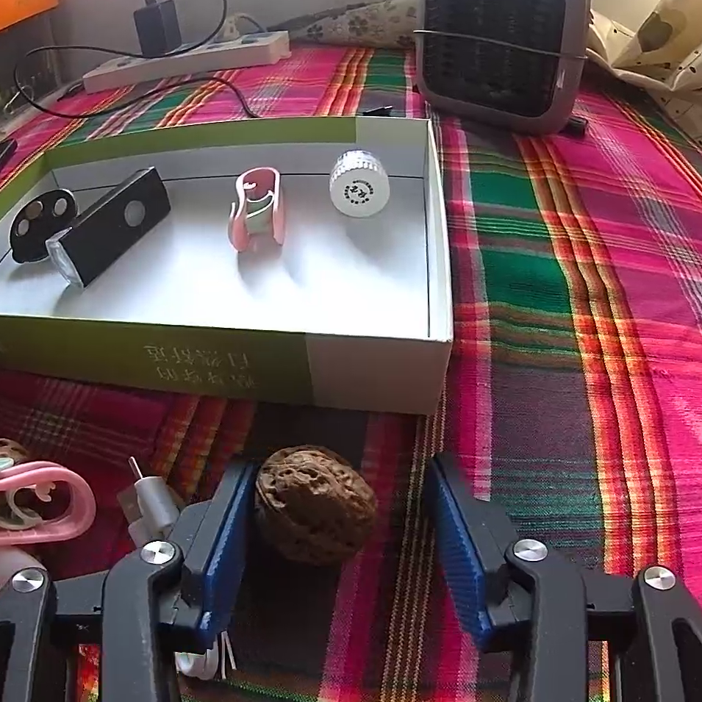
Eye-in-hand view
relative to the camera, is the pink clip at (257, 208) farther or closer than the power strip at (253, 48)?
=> Closer
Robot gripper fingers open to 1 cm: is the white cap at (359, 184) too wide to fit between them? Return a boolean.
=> True
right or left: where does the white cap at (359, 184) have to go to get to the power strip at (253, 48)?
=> Left
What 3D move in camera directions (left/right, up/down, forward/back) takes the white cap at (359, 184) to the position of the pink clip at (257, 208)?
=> Left 4.5 cm; down 0.9 cm; forward 0.4 cm
